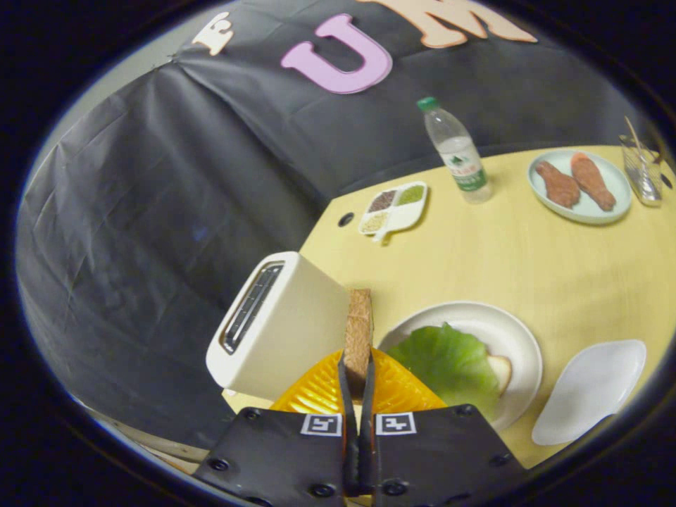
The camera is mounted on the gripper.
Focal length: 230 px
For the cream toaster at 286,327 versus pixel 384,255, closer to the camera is the cream toaster at 286,327.
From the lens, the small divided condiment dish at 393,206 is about 48.9 centimetres away.
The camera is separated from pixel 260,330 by 22.7 centimetres.
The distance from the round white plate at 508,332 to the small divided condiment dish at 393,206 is 37.8 centimetres.
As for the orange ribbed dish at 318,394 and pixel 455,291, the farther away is pixel 455,291.
